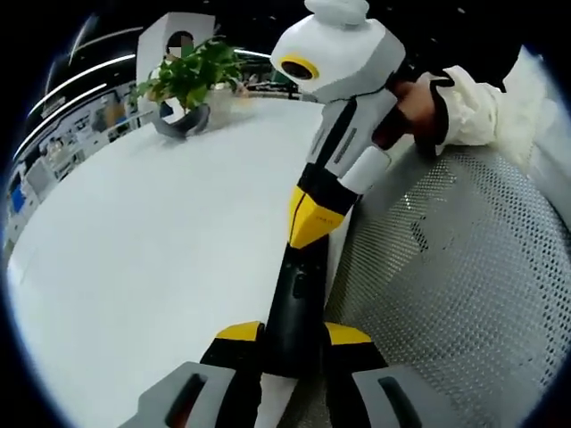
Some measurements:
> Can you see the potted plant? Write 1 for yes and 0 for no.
1
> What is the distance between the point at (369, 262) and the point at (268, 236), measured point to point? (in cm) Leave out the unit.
10.3
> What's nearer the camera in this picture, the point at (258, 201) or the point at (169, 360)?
point at (169, 360)
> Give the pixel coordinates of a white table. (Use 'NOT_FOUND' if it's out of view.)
(152, 241)
